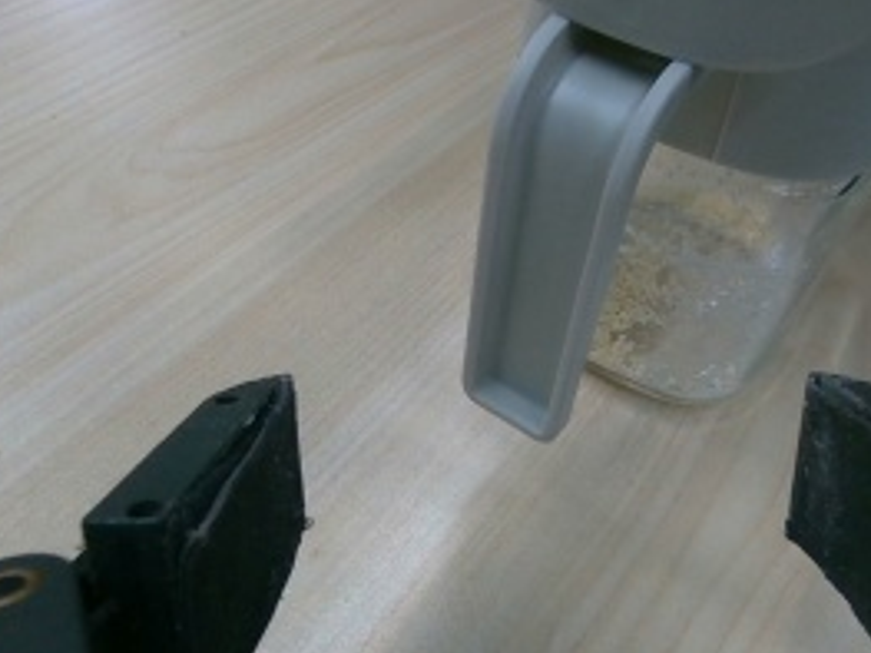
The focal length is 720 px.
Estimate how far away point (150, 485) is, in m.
0.069
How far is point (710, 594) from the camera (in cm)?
14.7
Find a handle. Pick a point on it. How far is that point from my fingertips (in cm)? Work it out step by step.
Where the fingertips would meet: pixel (555, 412), depth ~ 11.4 cm
Handle: pixel (594, 94), depth ~ 10.0 cm
Ahead = object depth - fingertip depth = 10.0 - 11.4 = -1.4 cm
Right of the fingertips ~ 0.4 cm
Down from the fingertips ~ -4.5 cm
Straight-line distance = sqrt(ahead**2 + right**2 + down**2) = sqrt((-1.4)**2 + 0.4**2 + (-4.5)**2) = 4.7 cm
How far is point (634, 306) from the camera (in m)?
0.156
